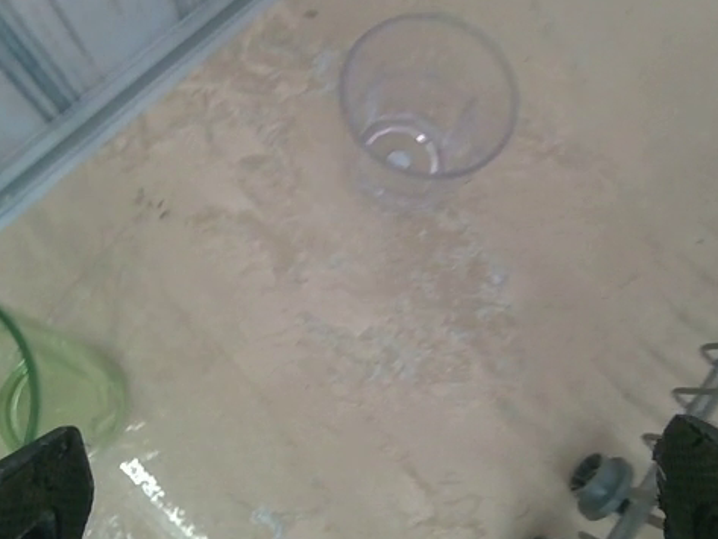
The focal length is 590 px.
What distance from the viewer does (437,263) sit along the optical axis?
34.7 centimetres

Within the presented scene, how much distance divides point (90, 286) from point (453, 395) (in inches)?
8.23

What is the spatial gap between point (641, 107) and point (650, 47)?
46 millimetres

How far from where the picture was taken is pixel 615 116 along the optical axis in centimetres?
37.9

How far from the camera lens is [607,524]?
32.4cm

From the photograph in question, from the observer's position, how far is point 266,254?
338 millimetres

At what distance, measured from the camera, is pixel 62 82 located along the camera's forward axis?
360mm

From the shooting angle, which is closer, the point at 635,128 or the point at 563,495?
the point at 563,495

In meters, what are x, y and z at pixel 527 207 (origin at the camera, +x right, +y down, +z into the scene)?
(0.103, -0.038, 0.360)

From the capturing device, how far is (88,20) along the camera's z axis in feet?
1.114

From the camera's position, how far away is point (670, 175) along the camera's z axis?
37.4 centimetres

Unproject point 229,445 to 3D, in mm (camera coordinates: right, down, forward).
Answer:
(-68, 93, 316)

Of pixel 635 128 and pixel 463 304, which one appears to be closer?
pixel 463 304

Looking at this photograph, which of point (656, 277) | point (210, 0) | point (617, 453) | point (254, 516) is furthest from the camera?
point (210, 0)

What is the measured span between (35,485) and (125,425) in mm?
247

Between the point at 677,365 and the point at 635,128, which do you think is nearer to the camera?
the point at 677,365

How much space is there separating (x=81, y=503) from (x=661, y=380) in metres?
0.335

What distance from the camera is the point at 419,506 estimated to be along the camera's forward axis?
0.319 metres

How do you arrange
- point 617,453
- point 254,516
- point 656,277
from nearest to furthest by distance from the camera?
1. point 254,516
2. point 617,453
3. point 656,277

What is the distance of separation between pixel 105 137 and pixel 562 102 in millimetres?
284

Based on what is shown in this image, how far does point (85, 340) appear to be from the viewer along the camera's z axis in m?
0.319

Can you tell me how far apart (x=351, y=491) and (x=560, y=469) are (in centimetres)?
11.7

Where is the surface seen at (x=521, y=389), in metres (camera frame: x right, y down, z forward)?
(0.092, 0.068, 0.337)
